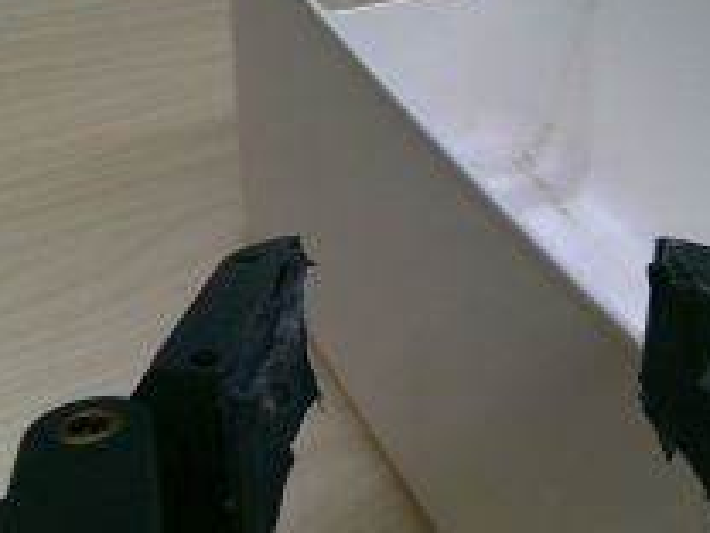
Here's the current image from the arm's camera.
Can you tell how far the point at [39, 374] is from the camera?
I'd estimate 27.9cm.
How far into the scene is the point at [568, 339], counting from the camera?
I'd estimate 14.3cm.
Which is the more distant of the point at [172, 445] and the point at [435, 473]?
It's the point at [435, 473].
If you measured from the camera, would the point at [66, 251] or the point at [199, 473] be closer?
The point at [199, 473] sits closer.
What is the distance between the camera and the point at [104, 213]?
About 33.7cm from the camera.
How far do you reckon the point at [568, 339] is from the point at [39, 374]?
Approximately 20.9cm.
